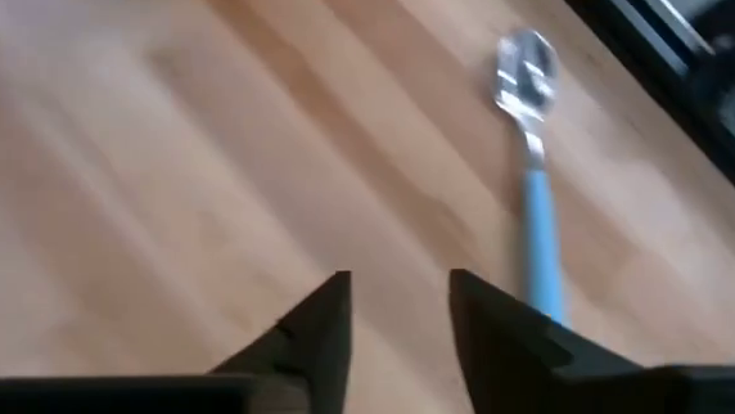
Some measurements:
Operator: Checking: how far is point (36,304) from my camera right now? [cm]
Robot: Approx. 18.8 cm.
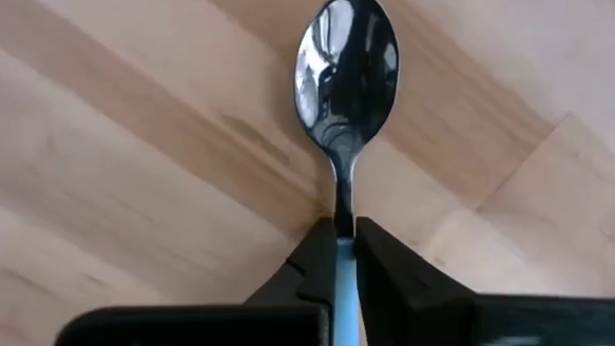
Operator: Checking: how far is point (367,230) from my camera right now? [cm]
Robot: Approx. 9.3 cm.
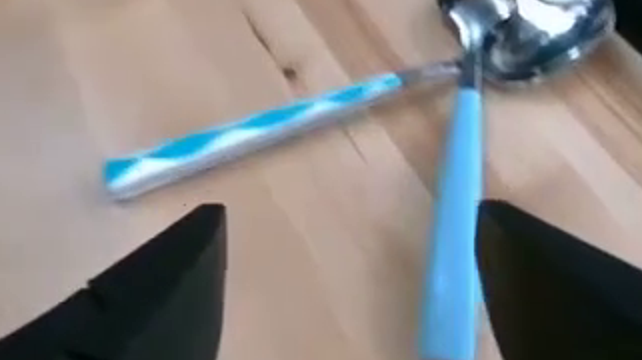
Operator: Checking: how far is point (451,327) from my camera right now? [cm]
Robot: Approx. 17.5 cm.
